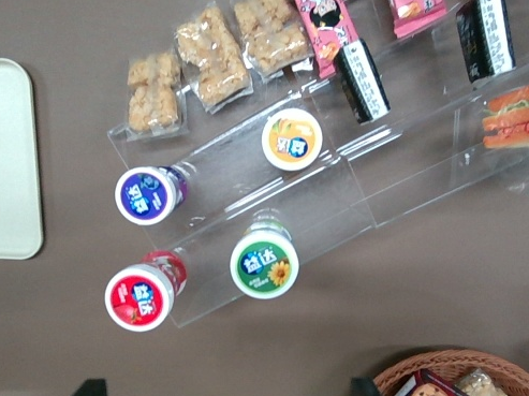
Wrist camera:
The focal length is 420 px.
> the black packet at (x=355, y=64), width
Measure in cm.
3.5cm.
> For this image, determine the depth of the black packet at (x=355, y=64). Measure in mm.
383mm.
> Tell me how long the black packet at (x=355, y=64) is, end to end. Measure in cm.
7.4cm.
